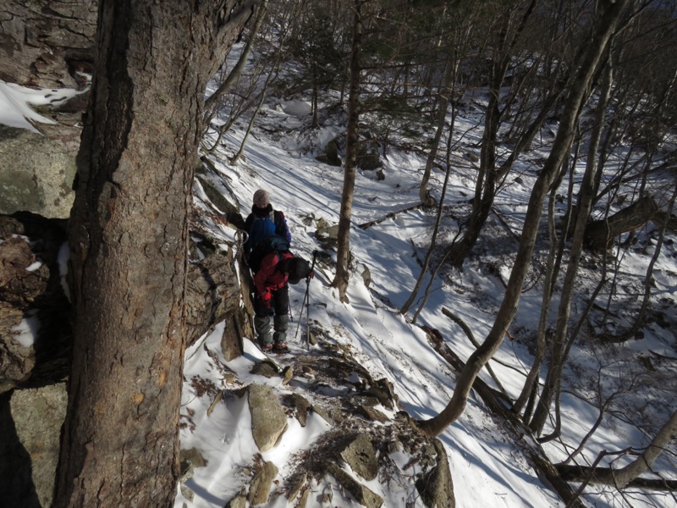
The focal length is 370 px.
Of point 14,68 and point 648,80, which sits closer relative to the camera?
point 14,68

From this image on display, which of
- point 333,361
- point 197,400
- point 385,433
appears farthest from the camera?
point 333,361

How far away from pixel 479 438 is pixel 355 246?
6.69 meters

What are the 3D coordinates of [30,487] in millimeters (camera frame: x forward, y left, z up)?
(2221, 1825, -1383)

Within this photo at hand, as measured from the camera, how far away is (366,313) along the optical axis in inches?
313

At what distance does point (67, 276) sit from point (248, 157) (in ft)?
41.9

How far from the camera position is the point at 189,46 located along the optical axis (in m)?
1.65

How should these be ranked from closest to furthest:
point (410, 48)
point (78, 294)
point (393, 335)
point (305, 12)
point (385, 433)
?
point (78, 294) → point (385, 433) → point (410, 48) → point (393, 335) → point (305, 12)

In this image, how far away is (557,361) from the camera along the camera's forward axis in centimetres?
730

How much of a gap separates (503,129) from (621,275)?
39.0 ft

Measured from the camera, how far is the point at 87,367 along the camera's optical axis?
1679mm

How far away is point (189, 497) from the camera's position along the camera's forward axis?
2.56m

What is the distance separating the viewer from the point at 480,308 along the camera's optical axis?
11.9 metres

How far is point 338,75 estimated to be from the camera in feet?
22.1

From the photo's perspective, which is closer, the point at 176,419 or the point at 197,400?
the point at 176,419

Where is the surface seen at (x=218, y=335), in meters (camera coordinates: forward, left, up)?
(4.02, 1.29, -0.88)

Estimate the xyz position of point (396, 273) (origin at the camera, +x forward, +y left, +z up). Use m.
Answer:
(11.94, -1.85, -0.63)

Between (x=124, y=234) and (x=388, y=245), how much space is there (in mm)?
11461

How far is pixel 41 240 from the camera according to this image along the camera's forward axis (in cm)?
177

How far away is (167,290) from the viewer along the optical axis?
1.80 meters

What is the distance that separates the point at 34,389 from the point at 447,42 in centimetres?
1096

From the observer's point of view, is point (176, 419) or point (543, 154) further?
point (543, 154)

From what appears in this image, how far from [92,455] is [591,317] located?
13991mm
